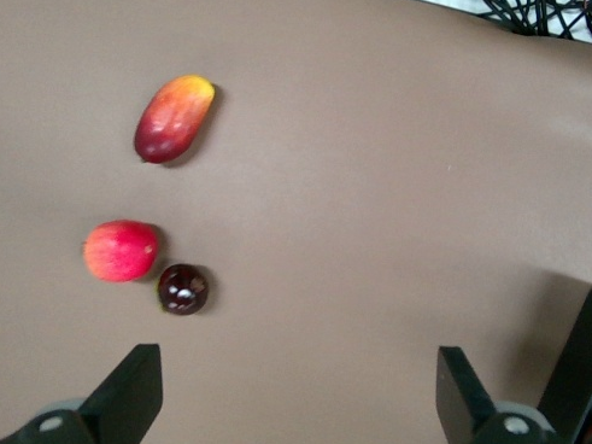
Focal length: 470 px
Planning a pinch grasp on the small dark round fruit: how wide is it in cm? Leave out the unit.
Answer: 5.7
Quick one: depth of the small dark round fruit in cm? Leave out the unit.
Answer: 53.5
